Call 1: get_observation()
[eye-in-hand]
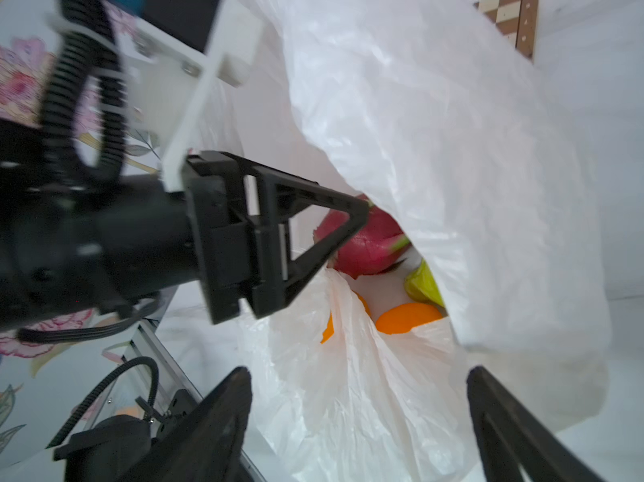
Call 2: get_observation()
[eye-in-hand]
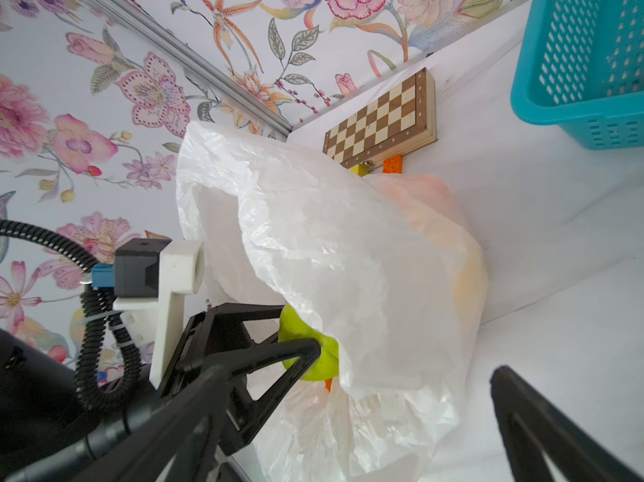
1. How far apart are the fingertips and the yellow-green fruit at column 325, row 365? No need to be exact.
0.13 m.
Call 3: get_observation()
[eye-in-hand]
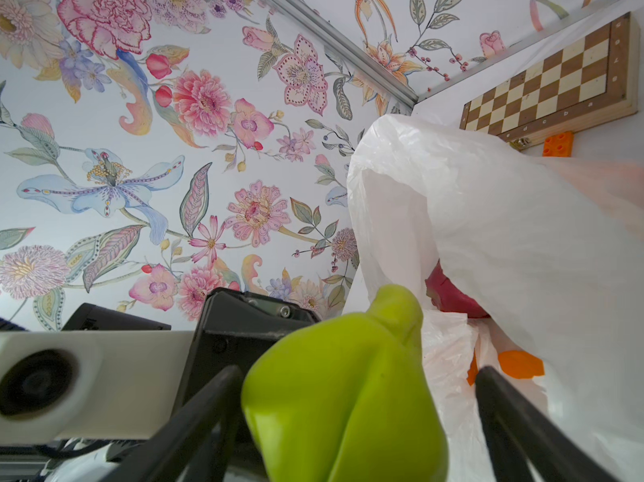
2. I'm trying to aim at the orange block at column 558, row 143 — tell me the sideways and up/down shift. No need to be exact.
0.28 m to the right, 0.02 m up.
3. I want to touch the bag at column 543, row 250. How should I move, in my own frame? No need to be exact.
0.10 m to the right, 0.01 m up, 0.06 m forward.
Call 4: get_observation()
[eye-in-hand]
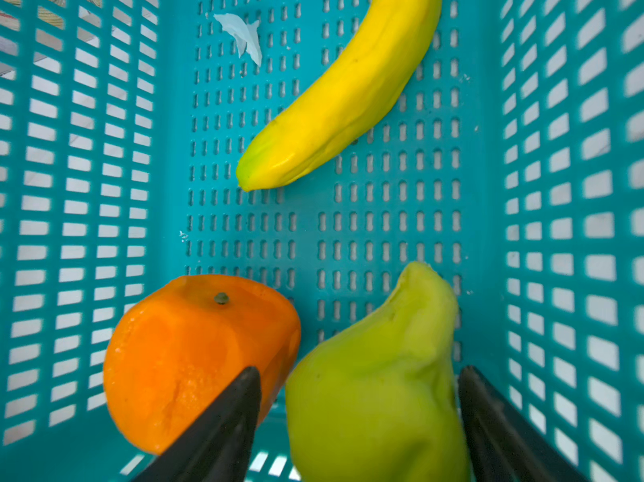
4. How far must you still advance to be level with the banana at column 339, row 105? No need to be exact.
0.07 m.
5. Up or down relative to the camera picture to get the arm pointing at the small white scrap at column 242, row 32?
Up.
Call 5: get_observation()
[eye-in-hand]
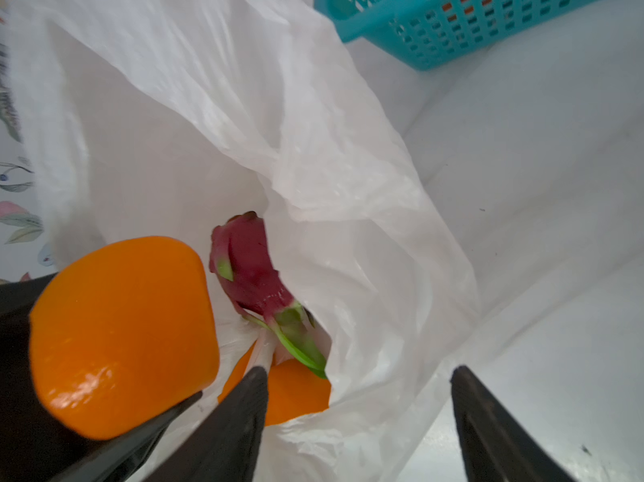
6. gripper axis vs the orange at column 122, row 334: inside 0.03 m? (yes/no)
No.
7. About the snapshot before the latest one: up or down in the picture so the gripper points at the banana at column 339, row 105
Up.
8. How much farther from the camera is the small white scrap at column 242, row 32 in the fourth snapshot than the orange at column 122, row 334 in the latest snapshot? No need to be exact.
0.07 m.
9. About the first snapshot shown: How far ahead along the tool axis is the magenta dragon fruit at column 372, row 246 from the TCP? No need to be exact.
0.18 m.
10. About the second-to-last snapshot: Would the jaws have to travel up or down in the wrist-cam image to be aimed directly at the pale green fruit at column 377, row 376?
Up.
